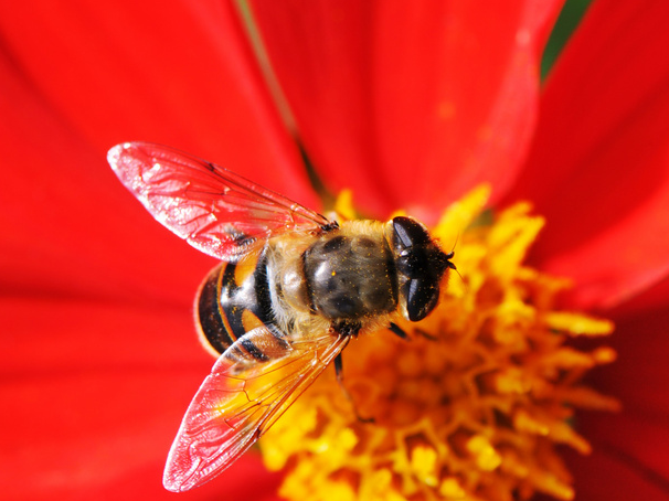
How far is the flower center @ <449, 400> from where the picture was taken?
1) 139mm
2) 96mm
2
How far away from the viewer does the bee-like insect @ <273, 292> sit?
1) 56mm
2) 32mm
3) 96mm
3
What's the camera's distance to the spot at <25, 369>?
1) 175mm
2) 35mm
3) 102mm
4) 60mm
3
